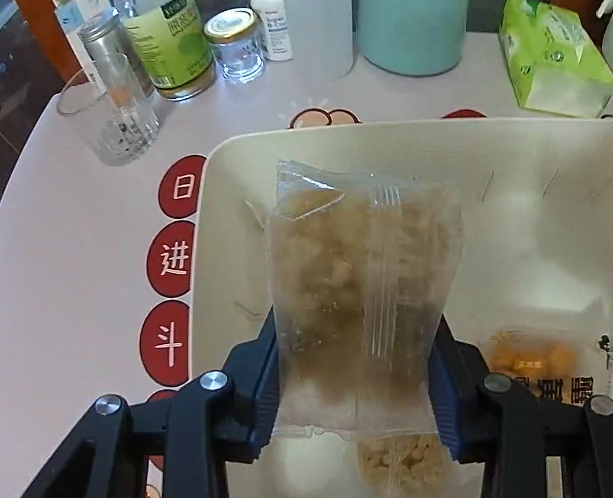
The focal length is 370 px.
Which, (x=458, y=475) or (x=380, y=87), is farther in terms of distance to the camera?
(x=380, y=87)

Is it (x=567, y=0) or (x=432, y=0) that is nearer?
(x=432, y=0)

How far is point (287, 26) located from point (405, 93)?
0.129 meters

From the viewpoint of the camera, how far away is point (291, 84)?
338mm

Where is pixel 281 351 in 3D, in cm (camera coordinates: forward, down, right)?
(9.5, 2.7, -0.7)

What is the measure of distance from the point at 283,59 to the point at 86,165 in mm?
242

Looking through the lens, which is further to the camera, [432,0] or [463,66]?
[463,66]

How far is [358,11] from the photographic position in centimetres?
29.4

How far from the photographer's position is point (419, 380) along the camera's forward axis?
0.091m

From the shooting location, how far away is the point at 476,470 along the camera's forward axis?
0.169m

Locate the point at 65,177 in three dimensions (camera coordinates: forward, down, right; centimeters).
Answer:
(33.7, -7.2, -27.2)

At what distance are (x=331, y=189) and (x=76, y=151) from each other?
386 millimetres

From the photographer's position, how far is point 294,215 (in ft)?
0.325

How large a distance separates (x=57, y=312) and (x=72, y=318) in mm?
22

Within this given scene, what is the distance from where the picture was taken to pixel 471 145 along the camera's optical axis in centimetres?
20.5

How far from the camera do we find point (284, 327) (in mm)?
96

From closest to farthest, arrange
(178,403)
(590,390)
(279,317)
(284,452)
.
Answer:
(178,403), (279,317), (590,390), (284,452)

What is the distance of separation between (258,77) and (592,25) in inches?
17.32

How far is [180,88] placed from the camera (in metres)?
0.332

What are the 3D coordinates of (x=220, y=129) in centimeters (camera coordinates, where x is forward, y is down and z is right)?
(32.6, -11.2, -8.4)

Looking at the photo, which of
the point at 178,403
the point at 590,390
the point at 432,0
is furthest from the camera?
the point at 432,0

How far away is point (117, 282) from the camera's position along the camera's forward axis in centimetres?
27.6

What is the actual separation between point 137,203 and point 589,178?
39.2 cm
